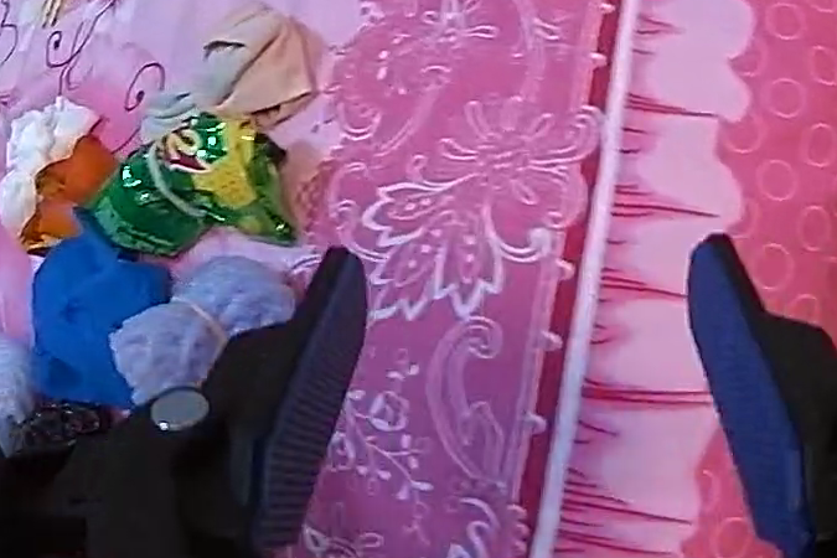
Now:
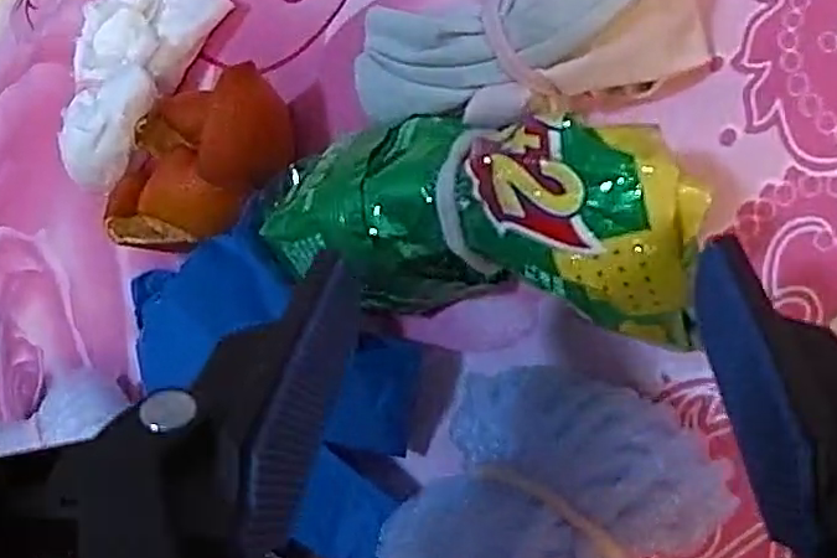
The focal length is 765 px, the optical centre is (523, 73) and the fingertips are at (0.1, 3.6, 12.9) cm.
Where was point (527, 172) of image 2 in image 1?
[179, 137]
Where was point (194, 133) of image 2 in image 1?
[64, 178]
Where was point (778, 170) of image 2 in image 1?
[337, 140]
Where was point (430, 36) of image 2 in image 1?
[171, 100]
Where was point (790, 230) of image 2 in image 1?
[343, 171]
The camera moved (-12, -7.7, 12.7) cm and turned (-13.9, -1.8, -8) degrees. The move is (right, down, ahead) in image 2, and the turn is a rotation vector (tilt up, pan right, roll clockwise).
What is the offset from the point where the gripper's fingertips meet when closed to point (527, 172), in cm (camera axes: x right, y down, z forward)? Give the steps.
Match in image 1: (179, 137)
Lens distortion: too large to triangulate
Depth by eye ≈ 14.0 cm
Right of the camera = (x − centre x) × depth / focal length = (527 − 523) × 14.0 / 765 = 0.1 cm
Down from the camera = (y − centre y) × depth / focal length = (172 − 73) × 14.0 / 765 = 1.8 cm
Offset = (right, down, depth) − fingertips = (0.1, 1.8, 14.0) − (0.1, 3.6, 12.9) = (0.0, -1.8, 1.1) cm
Between the fingers? no
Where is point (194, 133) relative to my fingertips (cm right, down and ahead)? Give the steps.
Match in image 1: (64, 178)
Lens distortion: large, but it mostly cancels out here
Without the rotation = (64, 178) rotated by (13.9, 1.8, 8) degrees = (96, -71)
Parallax in y = -71 − 133 = -204 px
Pixels from centre = -71 − 73 = -144 px
Depth = (focal length × move down − pixels from centre × move ahead) / parallax = (765 × (-7.7) − (-144) × 12.7) / (-204) = (-5890.5 − (-1828.8)) / (-204) = -4061.7 / (-204) = 19.9 cm
Right of the camera ≈ -9.2 cm
Down from the camera ≈ 1.7 cm
Offset = (right, down, depth) − fingertips = (-9.2, 1.7, 19.9) − (0.1, 3.6, 12.9) = (-9.3, -1.9, 7.0) cm
Between the fingers? no
